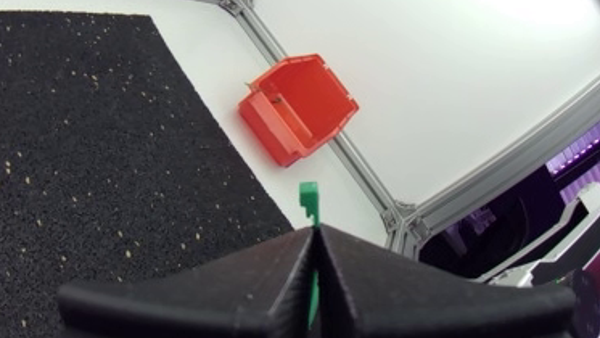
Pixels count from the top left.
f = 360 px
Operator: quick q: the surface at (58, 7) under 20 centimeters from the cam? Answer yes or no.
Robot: No
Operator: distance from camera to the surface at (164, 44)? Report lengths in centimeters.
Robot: 51 centimeters
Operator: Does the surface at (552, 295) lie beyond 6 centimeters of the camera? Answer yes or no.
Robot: No
